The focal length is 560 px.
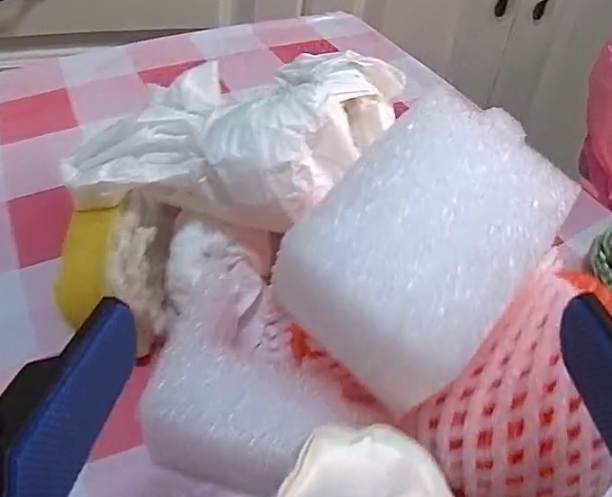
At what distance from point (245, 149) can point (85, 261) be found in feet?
0.247

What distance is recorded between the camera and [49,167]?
1.030ft

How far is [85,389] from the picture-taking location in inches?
3.88

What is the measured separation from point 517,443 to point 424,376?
47 millimetres

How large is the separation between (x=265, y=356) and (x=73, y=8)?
0.541 meters

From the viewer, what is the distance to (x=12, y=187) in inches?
11.74

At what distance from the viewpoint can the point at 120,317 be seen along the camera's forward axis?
11.3 cm

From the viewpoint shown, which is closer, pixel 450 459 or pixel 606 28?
pixel 450 459

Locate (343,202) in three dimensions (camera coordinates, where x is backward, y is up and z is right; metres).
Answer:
(-0.128, 0.011, 0.009)

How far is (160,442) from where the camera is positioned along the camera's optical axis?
0.183 meters

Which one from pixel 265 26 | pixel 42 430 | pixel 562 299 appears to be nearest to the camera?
pixel 42 430

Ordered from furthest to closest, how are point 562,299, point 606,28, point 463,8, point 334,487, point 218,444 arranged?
point 606,28 > point 463,8 > point 218,444 > point 562,299 > point 334,487

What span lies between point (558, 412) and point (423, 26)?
619mm

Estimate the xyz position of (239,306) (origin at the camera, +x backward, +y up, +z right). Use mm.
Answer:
(-241, -26, -29)

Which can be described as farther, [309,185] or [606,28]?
[606,28]

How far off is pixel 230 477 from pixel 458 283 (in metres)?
0.119

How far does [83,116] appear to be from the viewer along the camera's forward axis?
0.354 meters

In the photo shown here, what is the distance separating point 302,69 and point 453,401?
0.489 ft

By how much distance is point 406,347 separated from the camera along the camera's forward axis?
120 millimetres

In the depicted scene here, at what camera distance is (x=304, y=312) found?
132mm

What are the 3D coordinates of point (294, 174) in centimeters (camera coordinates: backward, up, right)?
(-20.6, 2.8, -0.4)

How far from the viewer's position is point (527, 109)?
2.634ft
